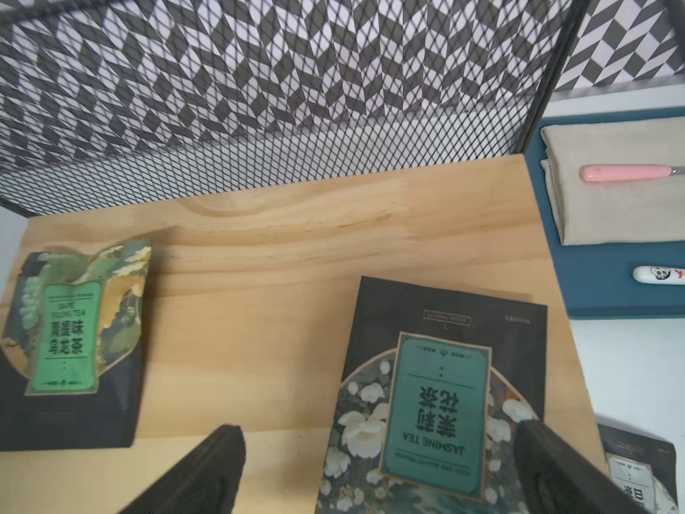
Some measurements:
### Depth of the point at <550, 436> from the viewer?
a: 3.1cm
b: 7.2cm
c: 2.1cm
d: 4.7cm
b: 7.2cm

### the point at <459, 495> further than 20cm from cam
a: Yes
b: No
b: No

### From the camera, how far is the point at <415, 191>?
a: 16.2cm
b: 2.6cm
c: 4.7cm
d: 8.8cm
a: 16.2cm

